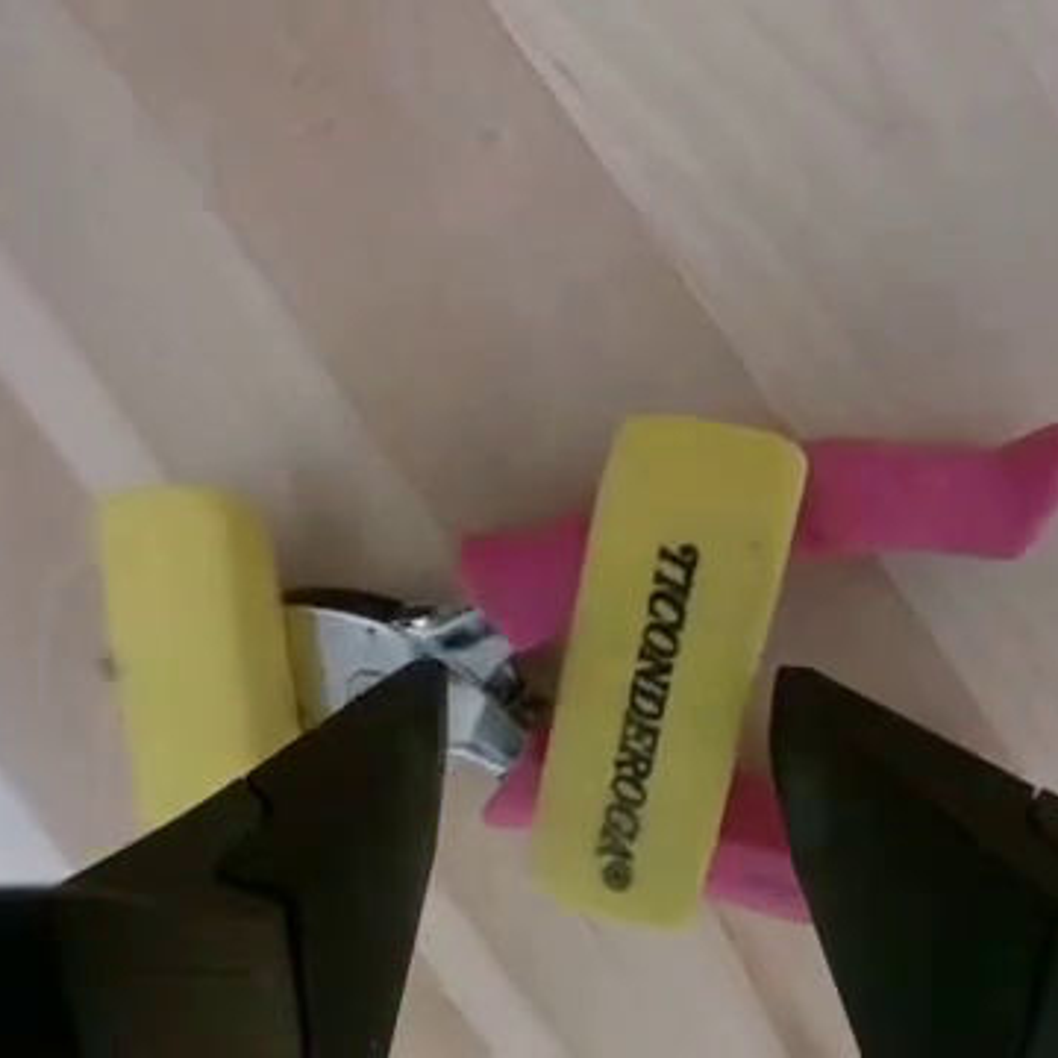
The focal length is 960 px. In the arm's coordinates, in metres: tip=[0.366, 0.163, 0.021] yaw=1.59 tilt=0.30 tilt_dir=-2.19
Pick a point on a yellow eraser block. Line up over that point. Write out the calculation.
Yellow eraser block: pixel (662, 662)
Going straight down, the gripper lands at: (609, 696)
Gap right in the image ≈ 0.006 m
Gap up in the image ≈ 0.004 m
Image right, in the arm's axes = (cos(yaw), sin(yaw)) = (cos(1.59), sin(1.59)) = (-0.019, 1.000)
Image up, in the arm's axes = (-sin(yaw), cos(yaw)) = (-1.000, -0.019)
Move = gap right * image right + gap up * image up = 0.006 * (-0.019, 1.000) + 0.004 * (-1.000, -0.019) = (-0.004, 0.006) m
New position = tip + move = (0.366, 0.163) + (-0.004, 0.006) = (0.362, 0.169) m
Distance to move = sqrt((-0.004)^2 + 0.006^2) = 0.007 m
Already lined up (within 0.02 m)? 0.007 < 0.02, so yes
